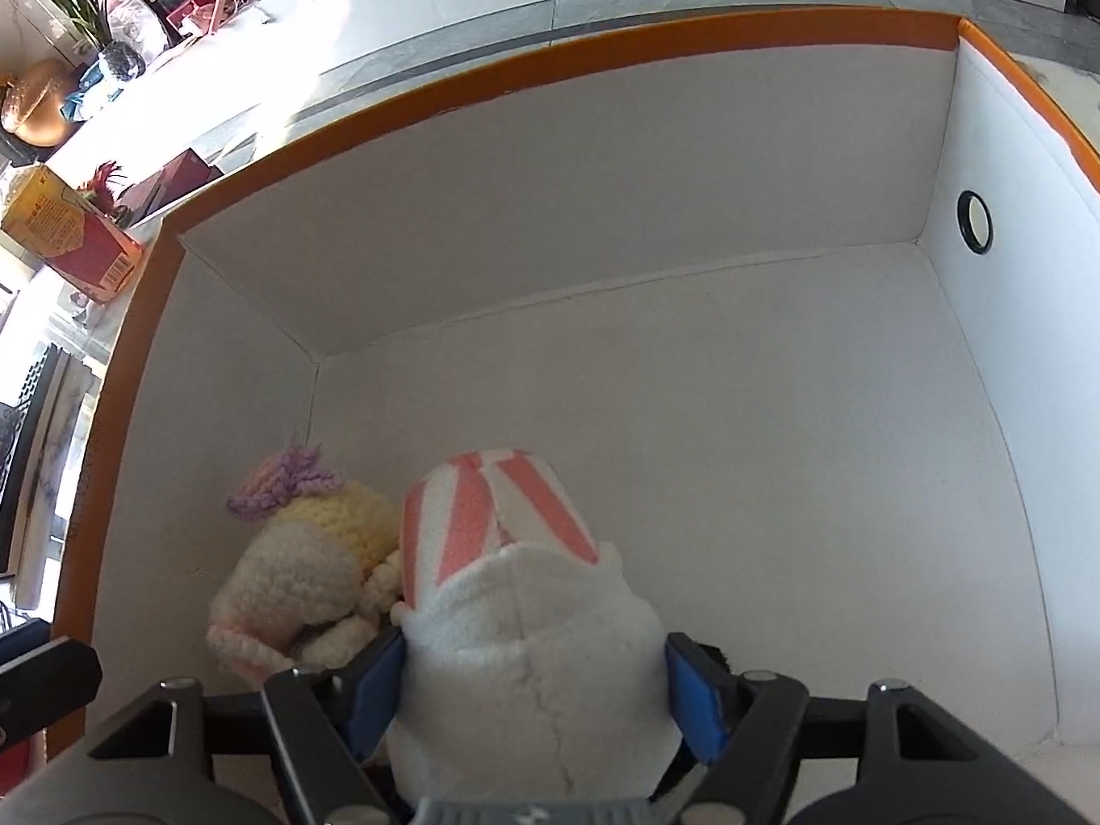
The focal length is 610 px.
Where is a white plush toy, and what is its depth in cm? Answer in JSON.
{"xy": [536, 682], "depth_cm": 11.4}
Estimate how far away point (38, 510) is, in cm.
35.0
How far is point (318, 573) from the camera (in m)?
0.161
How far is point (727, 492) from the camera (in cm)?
20.0
